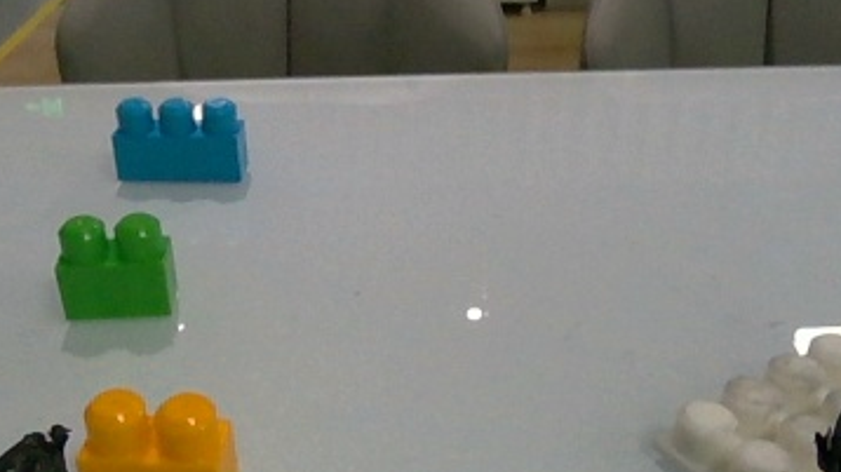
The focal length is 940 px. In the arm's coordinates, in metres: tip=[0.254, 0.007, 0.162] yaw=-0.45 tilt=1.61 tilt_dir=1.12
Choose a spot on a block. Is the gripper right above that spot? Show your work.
Block: at (163, 466)
Where the gripper would land: below the picture
Error right in the picture ≈ -0.078 m
Error up in the picture ≈ 0.222 m
Picture right, in the arm's axes = (cos(yaw), sin(yaw)) = (cos(-0.45), sin(-0.45)) = (0.900, -0.435)
Picture up, in the arm's axes = (-sin(yaw), cos(yaw)) = (0.435, 0.900)
Move = error right * picture right + error up * picture up = -0.078 * (0.900, -0.435) + 0.222 * (0.435, 0.900) = (0.026, 0.234) m
Target = tip + move = (0.254, 0.007) + (0.026, 0.234) = (0.280, 0.241) m
Distance to move = sqrt(0.026^2 + 0.234^2) = 0.235 m
Lined up (within 0.02 m)? 0.235 >= 0.02, so no
